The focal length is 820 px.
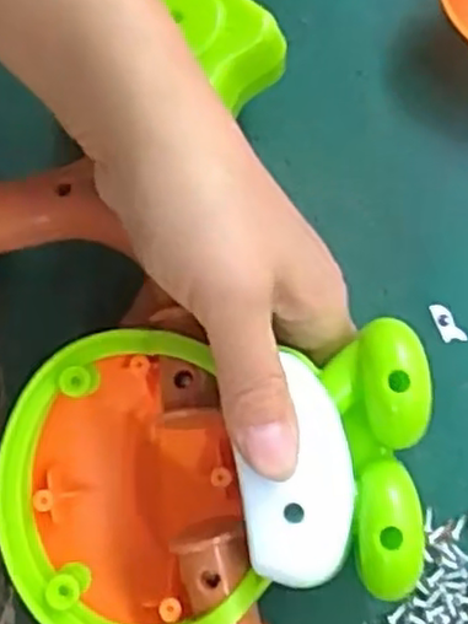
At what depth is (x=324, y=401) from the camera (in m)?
0.248

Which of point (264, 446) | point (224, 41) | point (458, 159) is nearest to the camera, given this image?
point (264, 446)

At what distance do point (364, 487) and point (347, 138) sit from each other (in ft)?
0.477

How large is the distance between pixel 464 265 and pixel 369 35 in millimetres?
108

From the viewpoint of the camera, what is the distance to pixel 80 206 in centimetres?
28.2

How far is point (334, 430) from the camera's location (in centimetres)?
24.5

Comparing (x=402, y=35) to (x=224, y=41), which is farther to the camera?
(x=402, y=35)

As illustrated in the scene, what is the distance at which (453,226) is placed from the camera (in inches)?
12.18

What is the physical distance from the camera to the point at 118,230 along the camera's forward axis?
282 millimetres

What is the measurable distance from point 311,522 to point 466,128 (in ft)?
0.569

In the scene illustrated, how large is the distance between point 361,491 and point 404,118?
15.9cm

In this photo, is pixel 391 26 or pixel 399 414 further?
pixel 391 26

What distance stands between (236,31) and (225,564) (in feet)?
0.584

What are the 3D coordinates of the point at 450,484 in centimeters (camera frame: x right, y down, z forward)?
(7.9, 6.3, 29.6)

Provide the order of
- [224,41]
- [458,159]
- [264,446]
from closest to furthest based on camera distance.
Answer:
[264,446], [224,41], [458,159]

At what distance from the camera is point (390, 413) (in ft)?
0.808

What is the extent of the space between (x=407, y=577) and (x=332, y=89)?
0.627 feet

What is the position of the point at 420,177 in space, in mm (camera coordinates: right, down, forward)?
(74, -53, 316)

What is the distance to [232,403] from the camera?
8.97 inches

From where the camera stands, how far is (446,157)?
12.48 inches

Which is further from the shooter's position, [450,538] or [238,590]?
[450,538]

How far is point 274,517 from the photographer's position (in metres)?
0.238

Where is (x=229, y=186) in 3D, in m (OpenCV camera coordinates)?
(-0.001, -0.035, 0.224)
